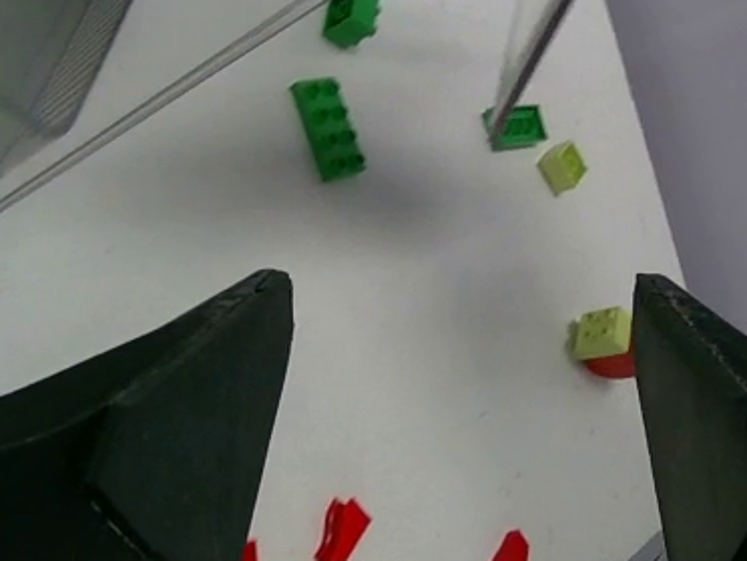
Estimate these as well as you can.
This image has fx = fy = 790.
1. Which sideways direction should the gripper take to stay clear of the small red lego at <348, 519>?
right
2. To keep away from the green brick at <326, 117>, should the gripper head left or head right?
right
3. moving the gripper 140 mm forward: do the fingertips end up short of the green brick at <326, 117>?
Yes
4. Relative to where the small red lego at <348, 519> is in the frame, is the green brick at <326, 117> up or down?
up
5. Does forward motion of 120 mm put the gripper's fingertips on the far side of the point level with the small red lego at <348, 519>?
Yes
